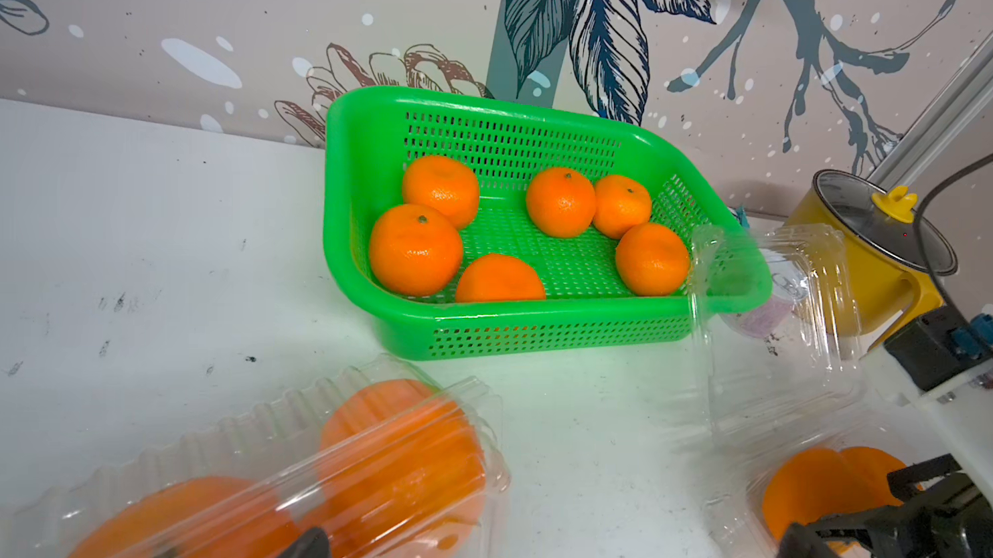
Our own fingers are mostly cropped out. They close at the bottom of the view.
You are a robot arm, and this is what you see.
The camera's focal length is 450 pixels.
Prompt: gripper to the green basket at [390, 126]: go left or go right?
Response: left

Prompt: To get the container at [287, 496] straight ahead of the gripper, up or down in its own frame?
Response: down

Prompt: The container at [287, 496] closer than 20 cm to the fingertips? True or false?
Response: true

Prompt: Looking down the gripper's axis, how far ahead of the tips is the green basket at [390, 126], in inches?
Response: 15.2

